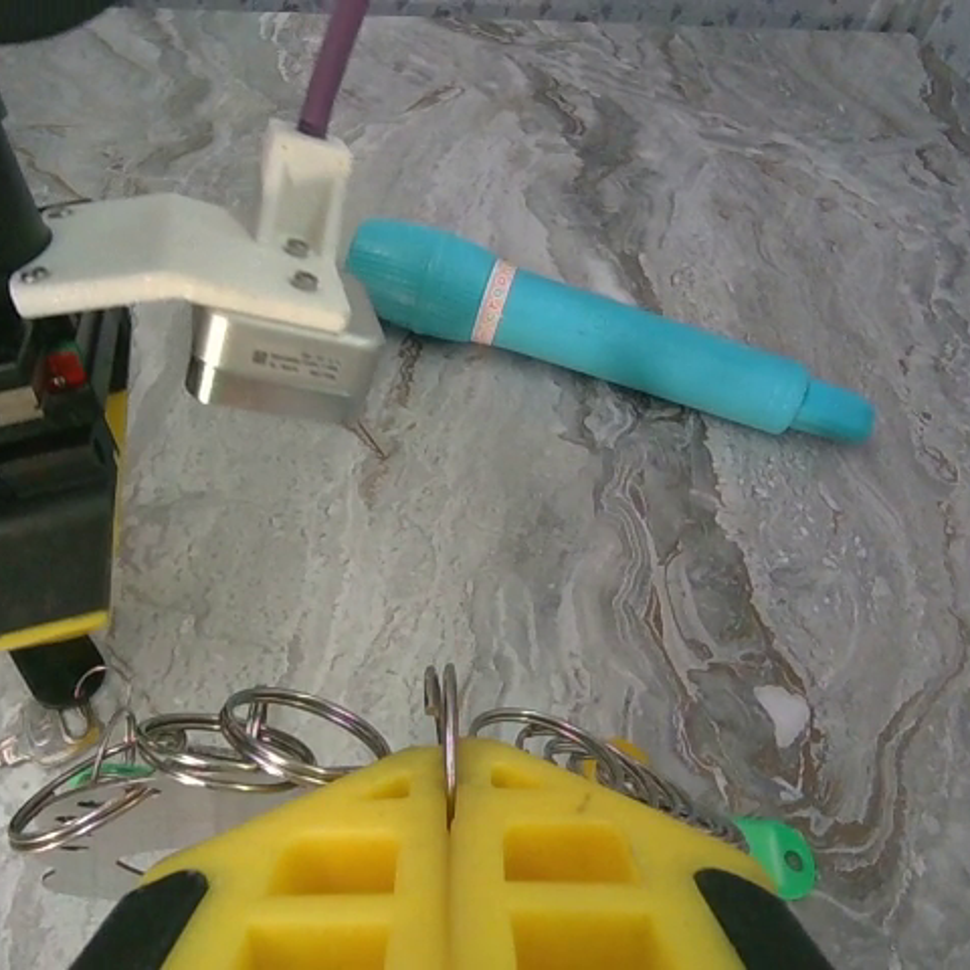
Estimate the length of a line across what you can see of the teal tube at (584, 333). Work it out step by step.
Actual size ≈ 23.2 cm
Edge pixels: (350, 255), (872, 429)
Apparent size = sqrt((872 - 350)^2 + (429 - 255)^2) = 550 px
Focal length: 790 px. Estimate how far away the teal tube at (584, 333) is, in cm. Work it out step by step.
Depth = focal length * actual size / apparent size = 790 * 23.2 / 550 = 33.3 cm
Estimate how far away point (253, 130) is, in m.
0.443
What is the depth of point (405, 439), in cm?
32.0
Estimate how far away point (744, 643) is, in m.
0.283
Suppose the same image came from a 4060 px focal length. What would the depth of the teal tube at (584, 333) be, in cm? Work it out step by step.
Depth = focal length * actual size / apparent size = 4060 * 23.2 / 550 = 171.3 cm
